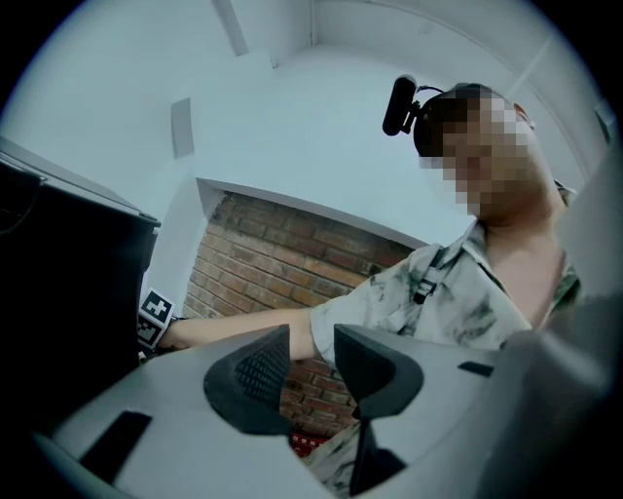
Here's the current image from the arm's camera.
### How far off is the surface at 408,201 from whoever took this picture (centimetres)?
39.4 centimeters

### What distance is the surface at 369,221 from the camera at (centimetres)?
40.2 centimeters

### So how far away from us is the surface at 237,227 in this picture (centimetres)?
57.0 centimeters

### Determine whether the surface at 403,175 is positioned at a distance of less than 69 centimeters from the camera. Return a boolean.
true

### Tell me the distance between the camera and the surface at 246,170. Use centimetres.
44.4 centimeters

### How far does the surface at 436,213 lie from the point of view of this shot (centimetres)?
38.3 centimeters

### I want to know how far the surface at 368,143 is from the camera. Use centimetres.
38.7 centimeters

